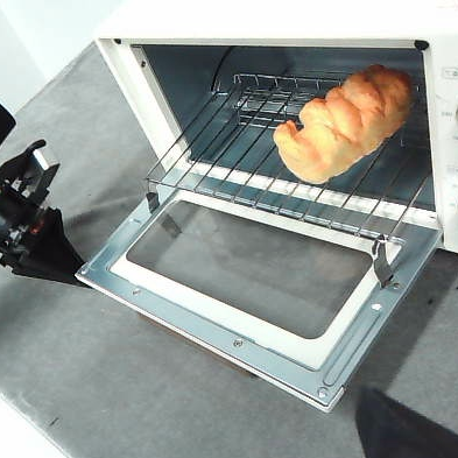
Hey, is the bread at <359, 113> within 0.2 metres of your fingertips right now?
no
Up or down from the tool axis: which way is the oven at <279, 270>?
down
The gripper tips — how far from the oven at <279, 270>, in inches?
14.9
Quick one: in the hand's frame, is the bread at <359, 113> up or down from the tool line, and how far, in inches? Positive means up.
1.8
